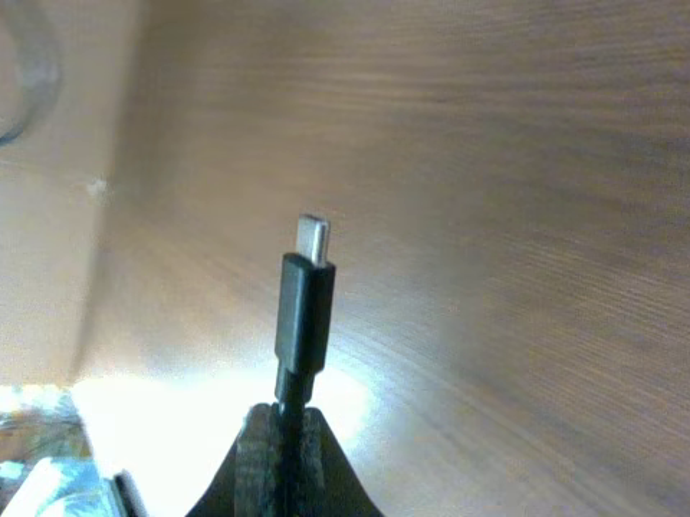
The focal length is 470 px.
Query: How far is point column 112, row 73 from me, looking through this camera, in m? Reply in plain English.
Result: From where the picture was taken, point column 112, row 73 is about 0.76 m away.
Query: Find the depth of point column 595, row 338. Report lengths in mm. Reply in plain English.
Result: Looking through the camera, point column 595, row 338 is about 195 mm away.
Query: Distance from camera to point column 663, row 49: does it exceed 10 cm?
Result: yes
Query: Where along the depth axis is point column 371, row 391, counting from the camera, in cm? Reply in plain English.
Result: Point column 371, row 391 appears at a camera distance of 28 cm.
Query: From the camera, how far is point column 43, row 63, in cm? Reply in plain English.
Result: The camera sees point column 43, row 63 at a depth of 69 cm.
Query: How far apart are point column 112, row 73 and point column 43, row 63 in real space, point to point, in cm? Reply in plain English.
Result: Measured in 3D, the distance from point column 112, row 73 to point column 43, row 63 is 11 cm.
